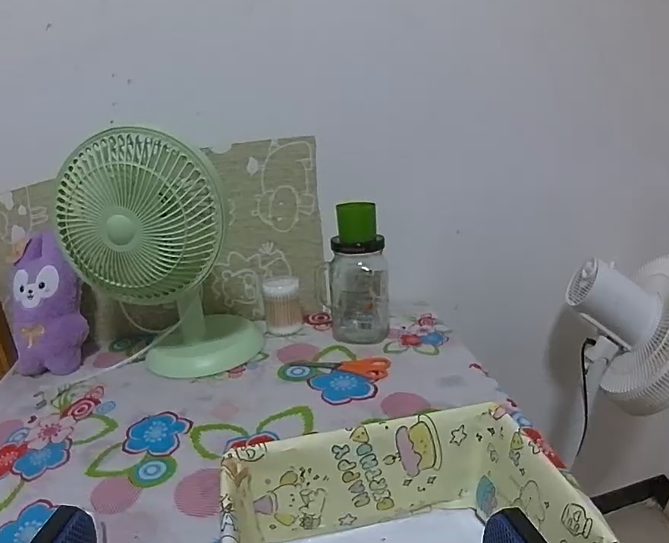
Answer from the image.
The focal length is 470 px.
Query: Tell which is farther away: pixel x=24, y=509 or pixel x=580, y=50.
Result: Pixel x=580, y=50.
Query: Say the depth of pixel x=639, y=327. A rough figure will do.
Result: 643 mm.
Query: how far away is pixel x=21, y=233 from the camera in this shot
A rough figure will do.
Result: 643 mm.
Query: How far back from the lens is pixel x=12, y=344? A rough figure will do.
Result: 673 mm.
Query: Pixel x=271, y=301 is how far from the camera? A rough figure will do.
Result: 667 mm.
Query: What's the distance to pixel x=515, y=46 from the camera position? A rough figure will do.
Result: 691 mm.
